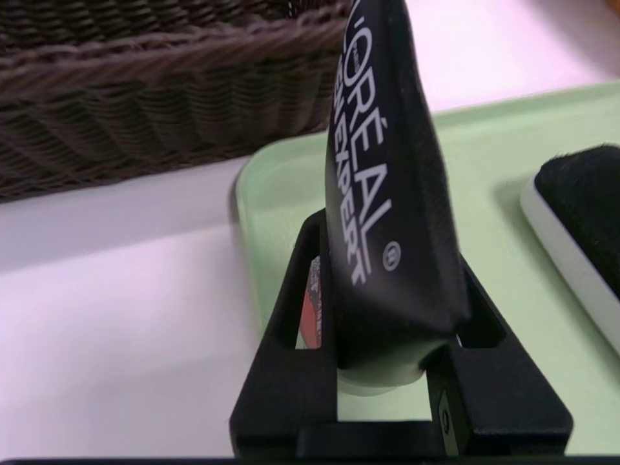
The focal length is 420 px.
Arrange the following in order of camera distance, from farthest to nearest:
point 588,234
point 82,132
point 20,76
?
point 82,132 → point 588,234 → point 20,76

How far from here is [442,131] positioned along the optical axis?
0.27 metres

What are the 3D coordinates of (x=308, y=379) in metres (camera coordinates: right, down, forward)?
(0.000, 0.028, 0.080)

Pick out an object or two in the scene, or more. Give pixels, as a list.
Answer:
- dark pouch [385,175]

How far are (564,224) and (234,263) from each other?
168mm

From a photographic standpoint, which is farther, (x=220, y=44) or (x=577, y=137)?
(x=577, y=137)

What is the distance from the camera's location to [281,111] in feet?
0.75

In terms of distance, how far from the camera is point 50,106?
0.18m

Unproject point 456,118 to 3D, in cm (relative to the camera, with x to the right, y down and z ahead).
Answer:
(9.5, -7.4, 26.4)

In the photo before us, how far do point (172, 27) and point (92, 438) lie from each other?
286mm

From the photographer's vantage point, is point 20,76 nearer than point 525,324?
Yes

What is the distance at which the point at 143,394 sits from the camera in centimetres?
19.1

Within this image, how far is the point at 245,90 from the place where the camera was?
20.1 centimetres

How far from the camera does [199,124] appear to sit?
0.739 feet

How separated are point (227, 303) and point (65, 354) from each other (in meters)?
0.08

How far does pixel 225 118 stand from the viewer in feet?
0.73

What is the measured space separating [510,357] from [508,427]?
1.7 centimetres

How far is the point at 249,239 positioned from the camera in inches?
8.71
